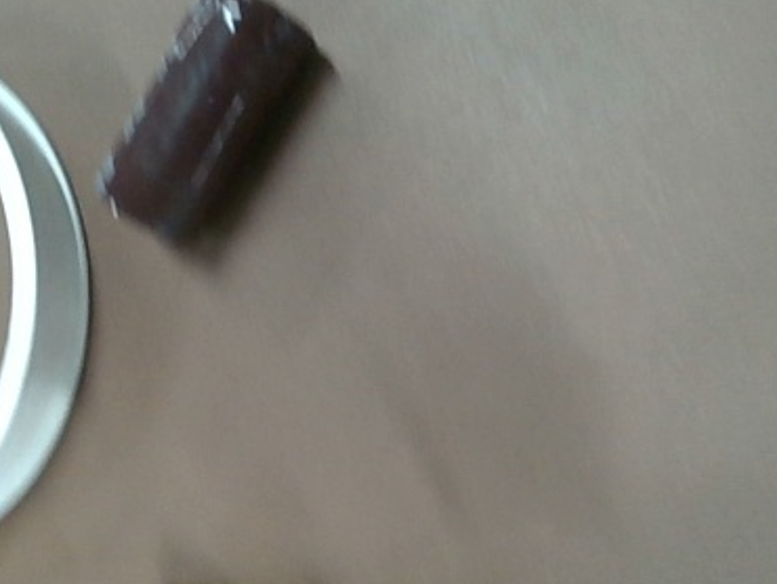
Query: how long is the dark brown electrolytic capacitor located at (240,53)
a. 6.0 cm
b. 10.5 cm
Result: a
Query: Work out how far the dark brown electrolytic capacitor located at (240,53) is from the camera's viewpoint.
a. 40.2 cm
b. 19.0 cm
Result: b
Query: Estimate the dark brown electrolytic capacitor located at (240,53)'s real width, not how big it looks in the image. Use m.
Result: 0.027 m
